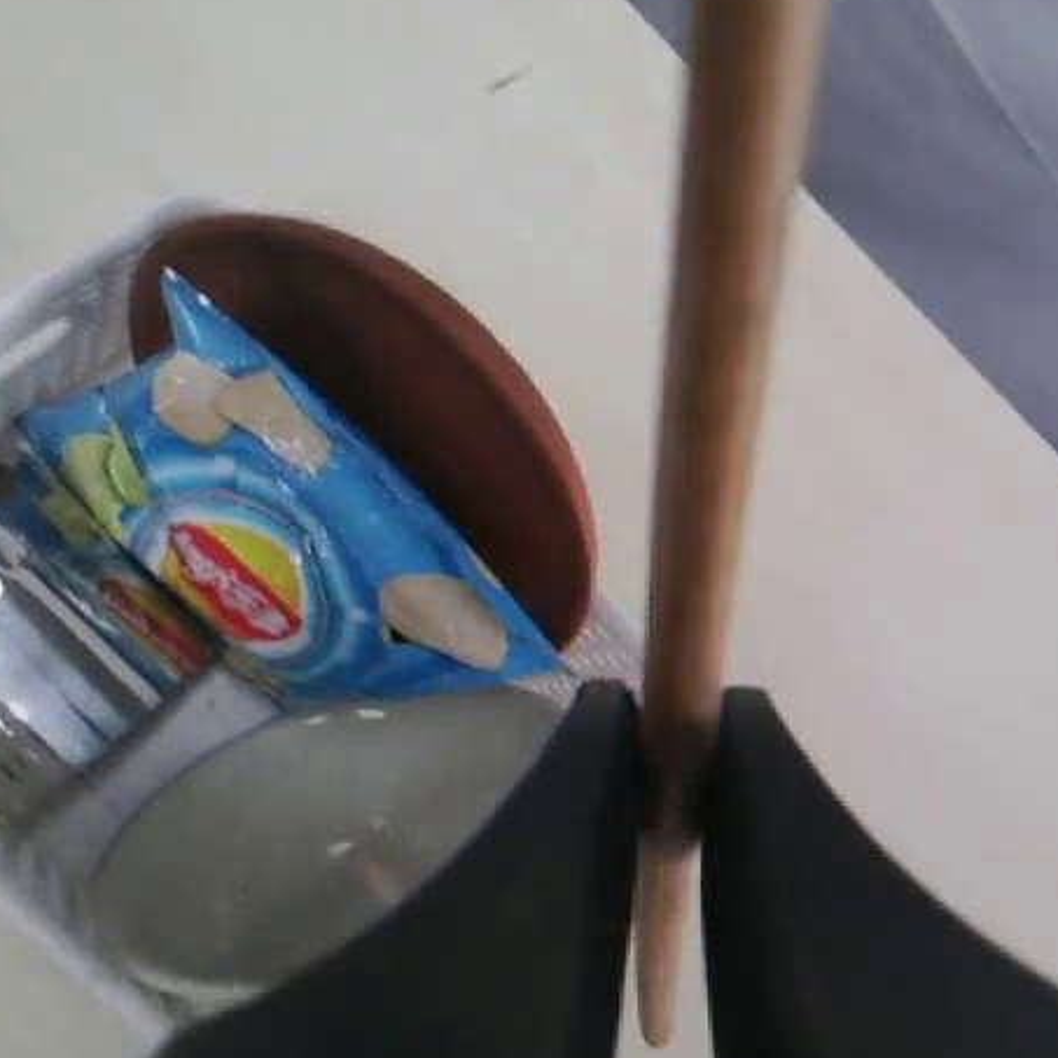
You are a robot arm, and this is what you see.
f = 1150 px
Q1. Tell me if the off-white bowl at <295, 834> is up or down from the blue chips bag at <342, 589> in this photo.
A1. down

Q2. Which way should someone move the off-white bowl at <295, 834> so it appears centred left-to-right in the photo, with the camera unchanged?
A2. right

